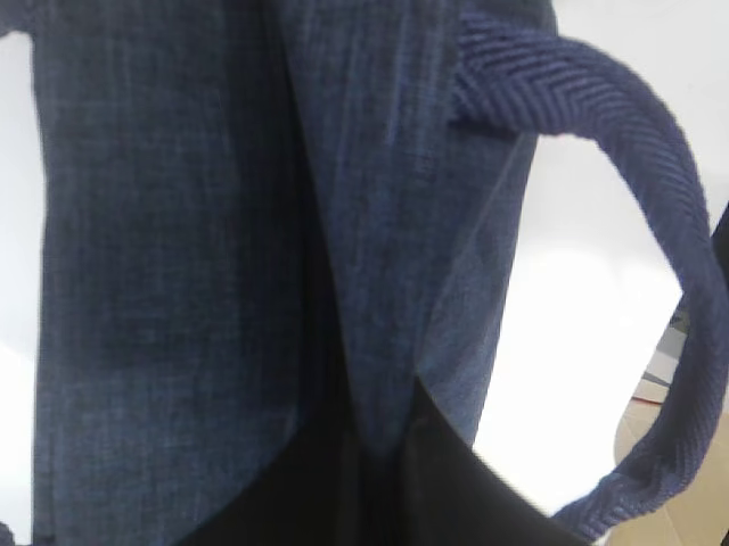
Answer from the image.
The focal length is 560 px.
Hey, which is nearer the camera, the spot at <286, 506> or the spot at <611, 456>?
=> spot at <286, 506>
Hey, which is nearer the camera, the spot at <308, 460> or the spot at <599, 356>?
=> spot at <308, 460>
the camera and the spot at <619, 314> less than 71 cm apart? Return a boolean.
=> True
How long would a straight line from the spot at <286, 506> to the spot at <599, 356> be? [cm]
=> 28.5
What distance separates the spot at <543, 328> from the camera? [cm]
=> 31.2
How far back from the lens is the spot at <592, 381>? [cm]
=> 32.0
